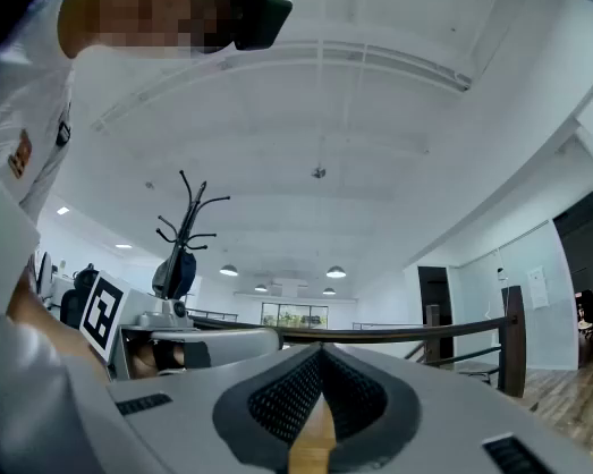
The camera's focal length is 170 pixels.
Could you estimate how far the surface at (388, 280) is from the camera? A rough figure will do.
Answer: 16 feet
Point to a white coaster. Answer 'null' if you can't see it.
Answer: null
